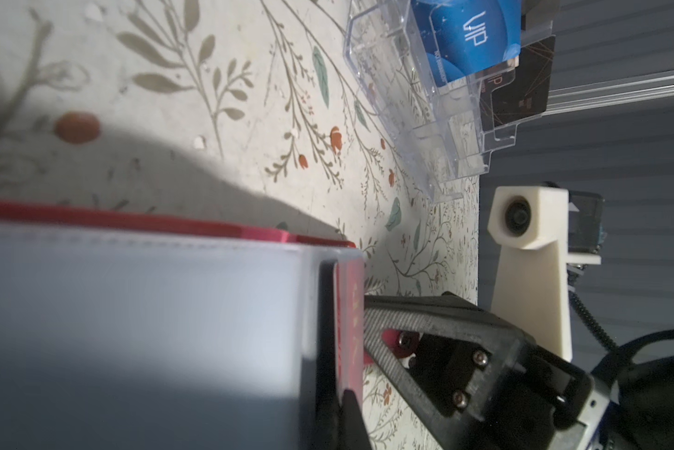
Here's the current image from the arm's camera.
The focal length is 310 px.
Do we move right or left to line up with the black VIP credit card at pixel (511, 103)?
Right.
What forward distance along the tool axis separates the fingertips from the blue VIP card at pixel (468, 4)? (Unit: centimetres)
14 centimetres.
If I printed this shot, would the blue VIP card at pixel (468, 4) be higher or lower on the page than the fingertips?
Higher.
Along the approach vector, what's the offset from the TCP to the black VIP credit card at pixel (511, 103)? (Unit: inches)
9 inches.
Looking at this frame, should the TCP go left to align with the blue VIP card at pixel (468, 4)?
No.
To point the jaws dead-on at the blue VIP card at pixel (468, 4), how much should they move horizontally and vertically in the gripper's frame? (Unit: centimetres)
Right 7 centimetres, then up 11 centimetres.
